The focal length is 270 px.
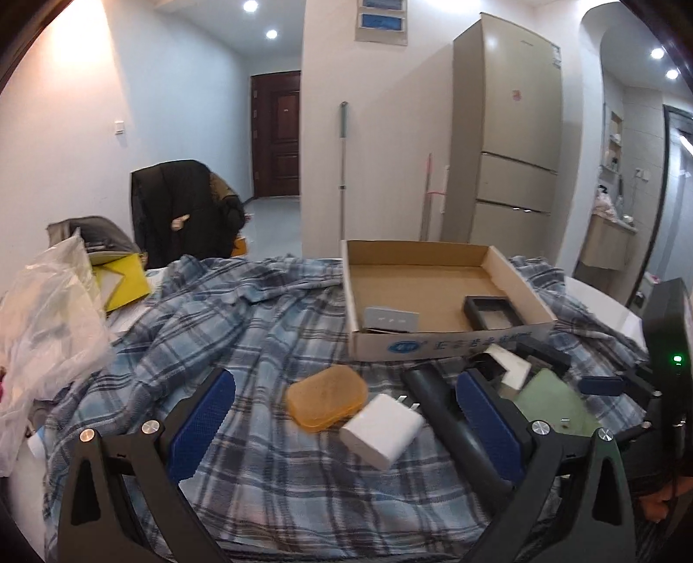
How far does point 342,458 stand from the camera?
6.20 inches

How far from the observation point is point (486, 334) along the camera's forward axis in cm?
23.4

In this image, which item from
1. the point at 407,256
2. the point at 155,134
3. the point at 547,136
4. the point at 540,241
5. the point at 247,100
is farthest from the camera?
the point at 247,100

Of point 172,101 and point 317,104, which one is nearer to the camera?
point 317,104

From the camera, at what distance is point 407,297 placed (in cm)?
33.0

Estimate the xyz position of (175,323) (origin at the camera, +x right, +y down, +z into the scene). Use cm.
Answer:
(-17.4, 4.1, 22.9)

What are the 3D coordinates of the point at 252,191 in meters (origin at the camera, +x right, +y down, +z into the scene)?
(-1.566, -1.526, 4.112)

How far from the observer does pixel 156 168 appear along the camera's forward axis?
103.0 centimetres

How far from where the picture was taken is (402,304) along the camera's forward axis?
0.320 metres

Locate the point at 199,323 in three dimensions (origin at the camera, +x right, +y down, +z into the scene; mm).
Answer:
(-152, 42, 246)

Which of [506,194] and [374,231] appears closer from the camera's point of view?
[506,194]

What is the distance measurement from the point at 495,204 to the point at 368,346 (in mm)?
1296

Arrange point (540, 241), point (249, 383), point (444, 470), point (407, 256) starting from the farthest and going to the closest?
point (540, 241) > point (407, 256) > point (249, 383) > point (444, 470)

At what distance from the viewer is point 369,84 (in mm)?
1307

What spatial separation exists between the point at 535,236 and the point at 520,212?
19.4 centimetres

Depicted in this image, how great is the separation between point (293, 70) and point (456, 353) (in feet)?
14.876

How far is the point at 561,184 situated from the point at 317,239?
1.736 metres

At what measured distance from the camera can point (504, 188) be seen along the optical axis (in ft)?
3.727

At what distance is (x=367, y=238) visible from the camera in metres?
1.771

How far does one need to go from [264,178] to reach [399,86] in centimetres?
321.9

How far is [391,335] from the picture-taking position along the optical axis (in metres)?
0.224

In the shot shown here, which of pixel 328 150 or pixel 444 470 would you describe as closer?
pixel 444 470

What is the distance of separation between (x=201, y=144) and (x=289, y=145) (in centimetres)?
172.0
